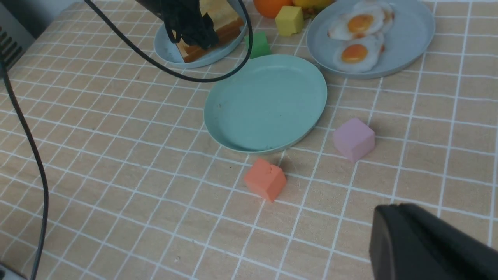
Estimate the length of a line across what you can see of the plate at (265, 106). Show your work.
Physical span ≈ 18.3 cm
Opposite edges: (216, 141), (318, 69)
Span in the image = √((318 − 216)² + (141 − 69)²) = 125 px
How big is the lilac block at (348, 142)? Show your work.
Physical span ≈ 4.7 cm
Opposite edges: (338, 151), (369, 128)
Span in the image = √((369 − 338)² + (151 − 128)²) = 39 px
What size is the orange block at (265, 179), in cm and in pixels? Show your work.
Physical span ≈ 4.8 cm
Opposite edges: (249, 168), (281, 190)
Span in the image = √((281 − 249)² + (190 − 168)²) = 39 px
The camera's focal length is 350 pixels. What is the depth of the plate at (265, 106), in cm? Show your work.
Depth = focal length × physical span ÷ span in the image = 350 × 18.3 ÷ 125 = 51.2 cm
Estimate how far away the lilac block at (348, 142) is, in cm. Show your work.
Depth = focal length × physical span ÷ span in the image = 350 × 4.7 ÷ 39 = 42.2 cm
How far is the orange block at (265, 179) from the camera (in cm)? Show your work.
Depth = focal length × physical span ÷ span in the image = 350 × 4.8 ÷ 39 = 43.1 cm
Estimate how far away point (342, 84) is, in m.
0.52
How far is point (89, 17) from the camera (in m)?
0.86
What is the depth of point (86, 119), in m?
0.64
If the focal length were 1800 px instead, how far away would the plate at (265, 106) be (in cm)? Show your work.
Depth = focal length × physical span ÷ span in the image = 1800 × 18.3 ÷ 125 = 263.5 cm
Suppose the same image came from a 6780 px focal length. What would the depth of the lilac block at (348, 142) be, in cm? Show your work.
Depth = focal length × physical span ÷ span in the image = 6780 × 4.7 ÷ 39 = 817.1 cm
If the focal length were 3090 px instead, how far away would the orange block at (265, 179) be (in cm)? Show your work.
Depth = focal length × physical span ÷ span in the image = 3090 × 4.8 ÷ 39 = 380.3 cm
